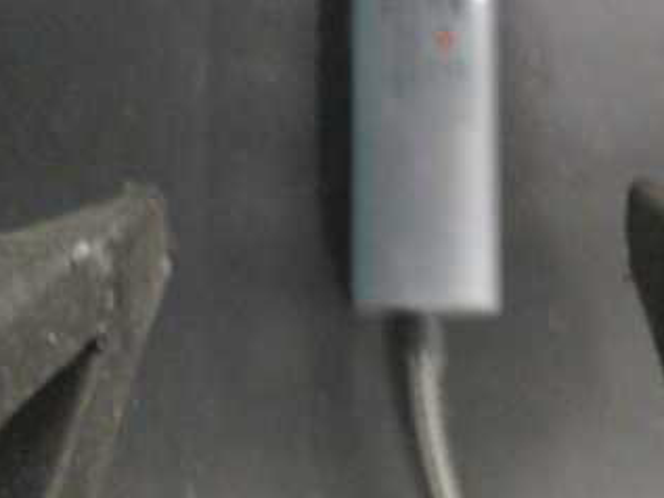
- camera to the spot at pixel (269, 442) distance pls
Answer in a sentence.
- The spot at pixel (269, 442) has a depth from the camera of 22.8 centimeters.
- camera to the spot at pixel (399, 40) distance pls
Answer in a sentence.
- The spot at pixel (399, 40) has a depth from the camera of 22.5 centimeters.
- camera to the spot at pixel (411, 360) distance pls
Answer in a sentence.
- The spot at pixel (411, 360) has a depth from the camera of 23.0 centimeters.
